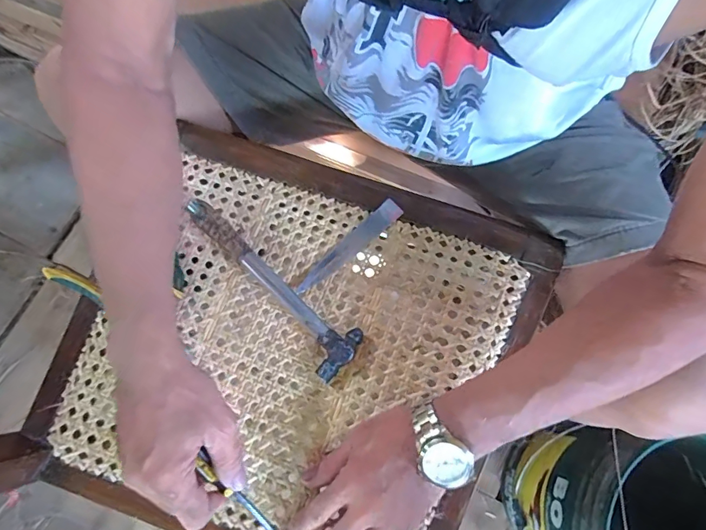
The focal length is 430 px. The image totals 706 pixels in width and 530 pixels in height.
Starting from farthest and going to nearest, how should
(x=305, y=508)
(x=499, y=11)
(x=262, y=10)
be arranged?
(x=262, y=10) > (x=305, y=508) > (x=499, y=11)

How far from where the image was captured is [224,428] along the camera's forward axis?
33.6cm

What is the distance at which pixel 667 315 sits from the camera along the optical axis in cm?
29.6

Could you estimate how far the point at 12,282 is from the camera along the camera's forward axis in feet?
2.886

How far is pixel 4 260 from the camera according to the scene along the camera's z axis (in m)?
0.893

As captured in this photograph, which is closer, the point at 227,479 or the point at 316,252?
the point at 227,479

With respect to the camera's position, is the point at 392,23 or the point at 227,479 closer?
the point at 392,23

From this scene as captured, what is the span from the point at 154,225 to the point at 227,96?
240mm

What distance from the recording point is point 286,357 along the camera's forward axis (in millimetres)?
434

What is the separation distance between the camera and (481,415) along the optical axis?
33.6 centimetres

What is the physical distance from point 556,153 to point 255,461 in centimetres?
44.8

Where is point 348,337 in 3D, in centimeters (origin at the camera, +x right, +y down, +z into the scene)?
(-0.4, 7.1, 41.7)

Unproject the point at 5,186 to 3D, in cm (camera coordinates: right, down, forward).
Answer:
(-73.9, -16.8, 90.6)

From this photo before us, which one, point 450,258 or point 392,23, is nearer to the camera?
point 392,23

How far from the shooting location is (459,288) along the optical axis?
1.460ft

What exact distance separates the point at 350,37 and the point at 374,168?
418 millimetres

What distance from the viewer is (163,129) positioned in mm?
347

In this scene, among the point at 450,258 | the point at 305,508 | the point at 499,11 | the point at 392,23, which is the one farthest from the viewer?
the point at 450,258

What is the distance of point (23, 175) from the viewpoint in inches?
35.76

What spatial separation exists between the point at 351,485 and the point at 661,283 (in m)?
0.285

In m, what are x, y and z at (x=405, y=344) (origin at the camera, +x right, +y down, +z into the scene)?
(0.054, 0.081, 0.432)

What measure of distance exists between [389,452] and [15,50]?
113.5 cm

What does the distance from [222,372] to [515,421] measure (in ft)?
0.912
